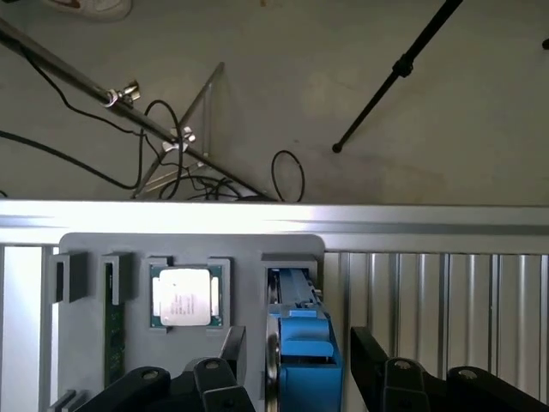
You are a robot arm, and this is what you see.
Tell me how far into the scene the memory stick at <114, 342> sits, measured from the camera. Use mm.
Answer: About 249mm.
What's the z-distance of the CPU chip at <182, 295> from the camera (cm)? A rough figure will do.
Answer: I'd estimate 25cm.
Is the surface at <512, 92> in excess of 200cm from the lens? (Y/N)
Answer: N
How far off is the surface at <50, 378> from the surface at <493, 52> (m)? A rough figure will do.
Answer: Roughly 1.41m.
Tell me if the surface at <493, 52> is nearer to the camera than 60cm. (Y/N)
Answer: N
